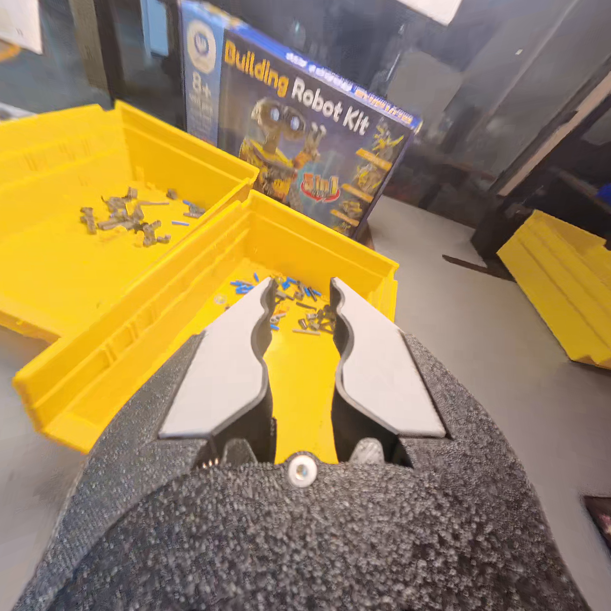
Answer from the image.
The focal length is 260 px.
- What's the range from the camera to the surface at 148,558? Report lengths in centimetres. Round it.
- 4 cm
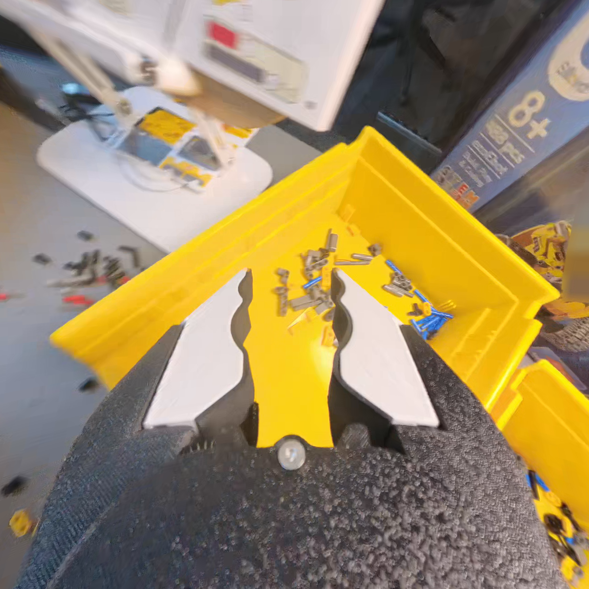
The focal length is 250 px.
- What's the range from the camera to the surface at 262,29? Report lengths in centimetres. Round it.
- 11 cm
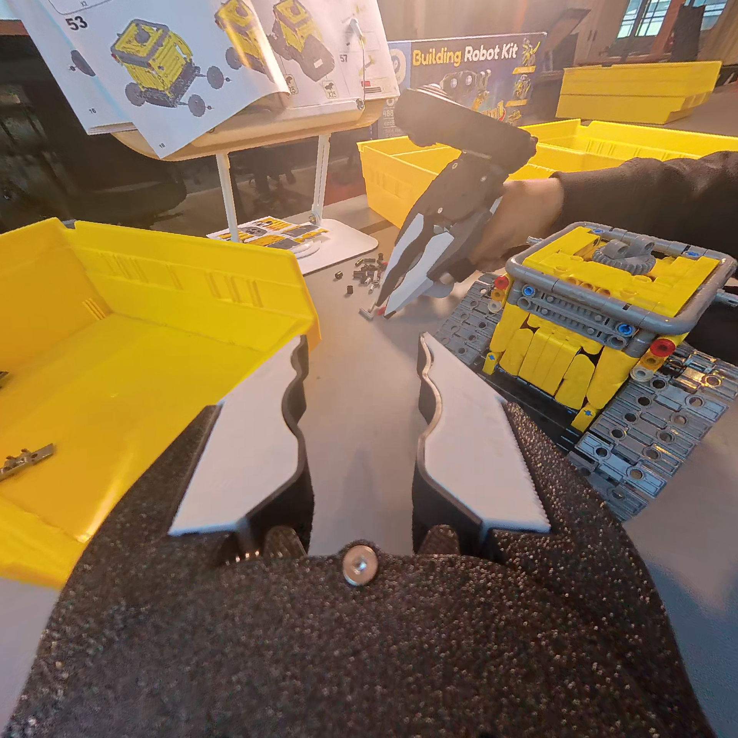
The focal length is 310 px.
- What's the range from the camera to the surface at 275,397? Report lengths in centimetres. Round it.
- 10 cm
